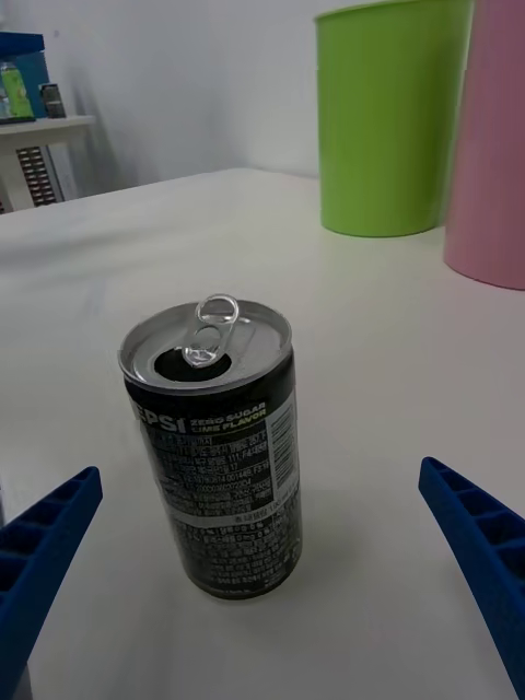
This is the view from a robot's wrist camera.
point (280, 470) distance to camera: 13.6 cm
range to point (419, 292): 37.5 cm
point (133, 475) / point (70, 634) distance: 7.7 cm
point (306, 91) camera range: 74.6 cm
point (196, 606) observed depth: 16.2 cm
